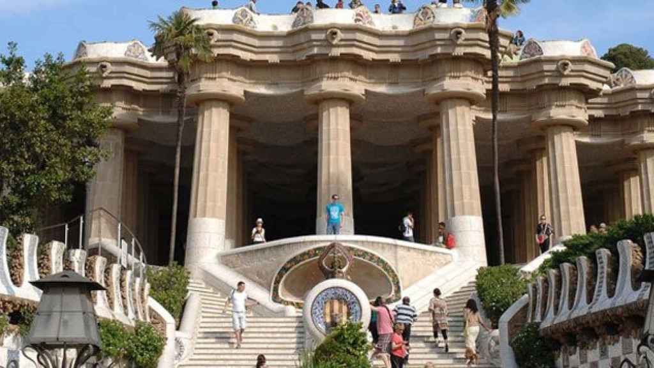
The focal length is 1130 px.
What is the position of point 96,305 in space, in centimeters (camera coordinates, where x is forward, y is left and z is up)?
(2420, 495, -261)

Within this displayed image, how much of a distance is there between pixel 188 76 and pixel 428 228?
12.3 meters

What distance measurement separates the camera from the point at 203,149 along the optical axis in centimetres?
4222

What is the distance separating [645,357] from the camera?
37.7 ft

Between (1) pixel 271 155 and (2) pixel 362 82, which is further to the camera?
(1) pixel 271 155

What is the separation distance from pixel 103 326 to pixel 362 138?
86.9ft

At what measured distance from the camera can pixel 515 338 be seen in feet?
87.6

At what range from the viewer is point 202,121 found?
42.7 meters

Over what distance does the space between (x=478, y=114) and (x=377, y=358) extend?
2313 cm

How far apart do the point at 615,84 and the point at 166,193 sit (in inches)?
885

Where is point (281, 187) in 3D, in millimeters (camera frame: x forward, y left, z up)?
(57406, 2320, -178)

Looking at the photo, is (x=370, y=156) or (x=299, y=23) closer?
(x=299, y=23)

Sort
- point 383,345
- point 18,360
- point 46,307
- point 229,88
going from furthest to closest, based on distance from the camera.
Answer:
point 229,88, point 383,345, point 18,360, point 46,307

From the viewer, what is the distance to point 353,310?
1046 inches

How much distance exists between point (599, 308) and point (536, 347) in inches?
164

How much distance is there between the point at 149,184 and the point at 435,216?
1514cm

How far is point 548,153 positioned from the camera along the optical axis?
45.9 m

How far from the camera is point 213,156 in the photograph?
138 feet

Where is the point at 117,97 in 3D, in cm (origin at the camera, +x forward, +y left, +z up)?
(4550, 845, 349)

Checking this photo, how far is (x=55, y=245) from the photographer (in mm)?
22719

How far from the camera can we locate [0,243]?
2047cm

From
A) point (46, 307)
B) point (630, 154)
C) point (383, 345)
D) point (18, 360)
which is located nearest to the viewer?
point (46, 307)

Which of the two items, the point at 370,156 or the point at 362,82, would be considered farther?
the point at 370,156
